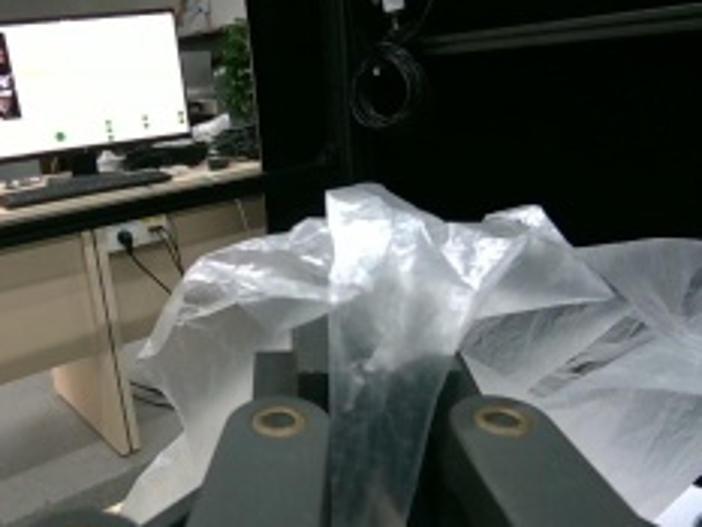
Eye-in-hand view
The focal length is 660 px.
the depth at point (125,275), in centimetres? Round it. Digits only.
170
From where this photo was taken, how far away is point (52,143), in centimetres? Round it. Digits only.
176
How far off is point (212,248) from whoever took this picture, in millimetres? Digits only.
1848
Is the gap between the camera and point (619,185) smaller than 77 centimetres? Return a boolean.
False
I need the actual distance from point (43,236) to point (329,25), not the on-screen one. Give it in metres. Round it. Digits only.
0.75
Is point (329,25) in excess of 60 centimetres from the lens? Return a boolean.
True
